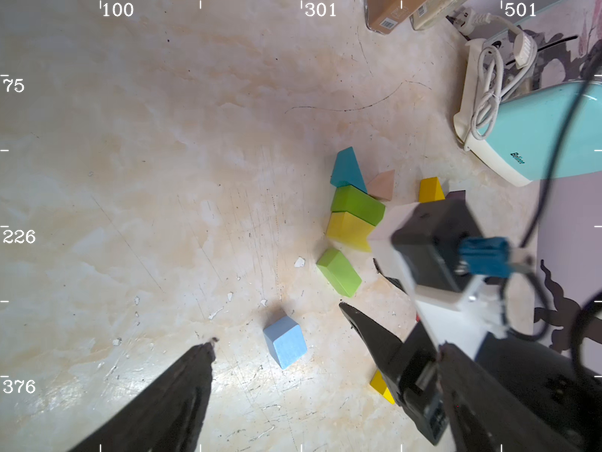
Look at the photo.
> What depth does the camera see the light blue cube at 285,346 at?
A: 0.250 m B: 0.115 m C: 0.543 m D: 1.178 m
A: 0.250 m
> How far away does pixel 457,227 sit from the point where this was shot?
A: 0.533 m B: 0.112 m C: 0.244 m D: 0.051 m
B: 0.112 m
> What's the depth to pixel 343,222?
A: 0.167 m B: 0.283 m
B: 0.283 m
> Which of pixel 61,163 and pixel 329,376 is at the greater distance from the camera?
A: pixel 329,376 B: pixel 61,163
A: pixel 329,376
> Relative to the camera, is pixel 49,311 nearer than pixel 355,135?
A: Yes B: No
A: Yes
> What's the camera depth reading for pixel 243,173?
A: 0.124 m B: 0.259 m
B: 0.259 m
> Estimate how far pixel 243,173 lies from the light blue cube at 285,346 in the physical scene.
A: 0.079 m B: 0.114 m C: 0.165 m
C: 0.165 m
